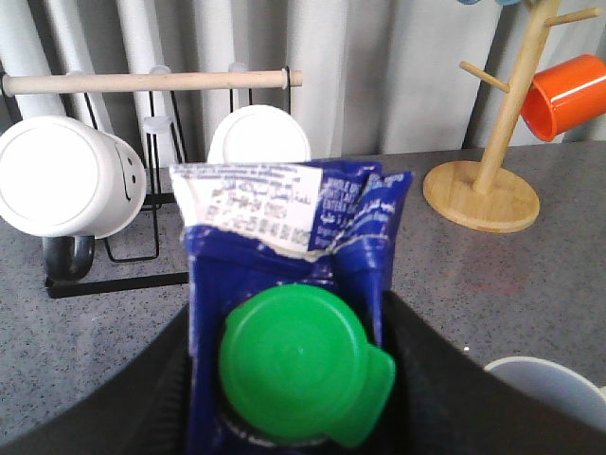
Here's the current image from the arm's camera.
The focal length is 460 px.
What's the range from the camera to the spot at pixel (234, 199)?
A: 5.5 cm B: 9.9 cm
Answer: B
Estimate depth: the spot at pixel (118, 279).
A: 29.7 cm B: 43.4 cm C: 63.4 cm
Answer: B
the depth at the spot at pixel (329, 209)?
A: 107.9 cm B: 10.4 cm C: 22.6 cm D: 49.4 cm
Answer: B
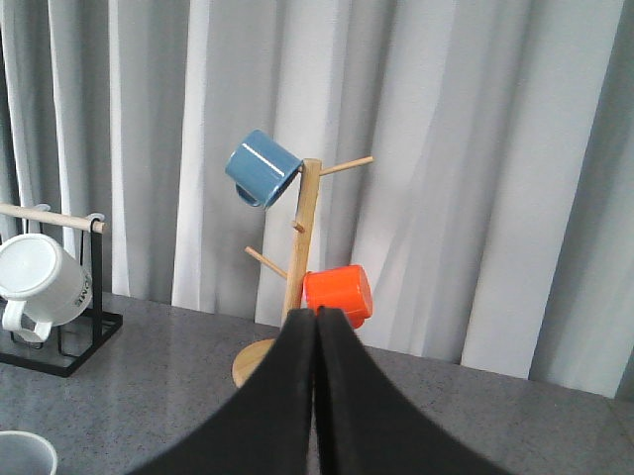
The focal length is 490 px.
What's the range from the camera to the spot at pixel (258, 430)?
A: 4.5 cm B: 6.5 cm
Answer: B
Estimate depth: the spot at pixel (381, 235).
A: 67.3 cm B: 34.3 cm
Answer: A
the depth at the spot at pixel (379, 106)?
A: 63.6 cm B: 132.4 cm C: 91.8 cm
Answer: A
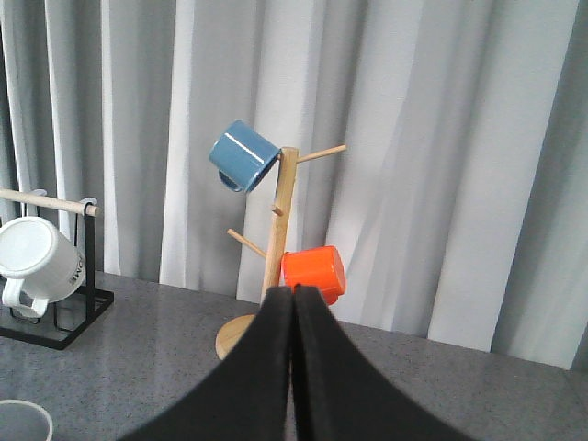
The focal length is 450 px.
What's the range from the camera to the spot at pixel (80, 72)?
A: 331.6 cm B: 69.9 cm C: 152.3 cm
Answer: B
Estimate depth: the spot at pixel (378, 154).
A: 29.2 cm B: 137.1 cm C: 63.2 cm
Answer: C
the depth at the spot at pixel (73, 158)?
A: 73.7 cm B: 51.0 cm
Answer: A
